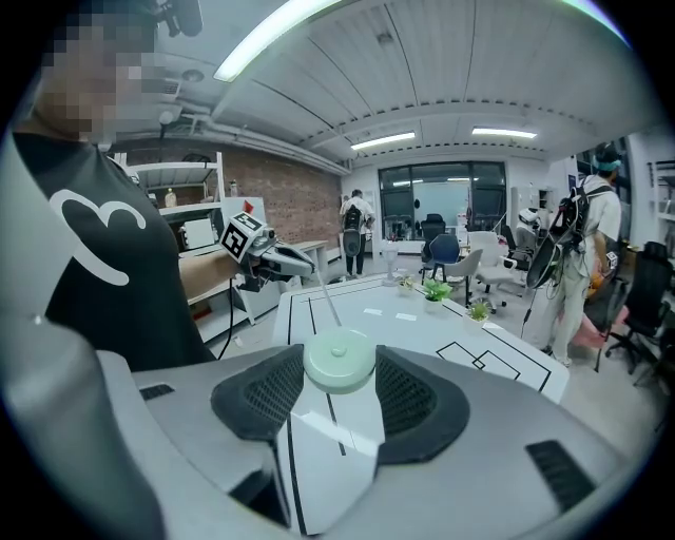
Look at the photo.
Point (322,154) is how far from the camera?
about 366 centimeters
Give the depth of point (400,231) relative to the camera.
about 465 centimeters
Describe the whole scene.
A gripper reaches over a white table marked with black lines, with small green plants towards its far side. A person in a black T-shirt stands on the left near a device with a black and white marker on it, and people wearing backpacks stand further back. The room has office chairs, shelves, a brick wall, large windows and bright ceiling lights.
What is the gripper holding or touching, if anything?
It is holding a round, pale green object with a small knob on top, which looks like a lid.
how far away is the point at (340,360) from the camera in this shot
about 9 centimeters
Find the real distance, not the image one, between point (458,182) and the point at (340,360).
about 521 centimeters
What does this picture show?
A wide fisheye view from a gripper over a white table in a workshop-like room, with a person in a black shirt close by on the left and other people further back.
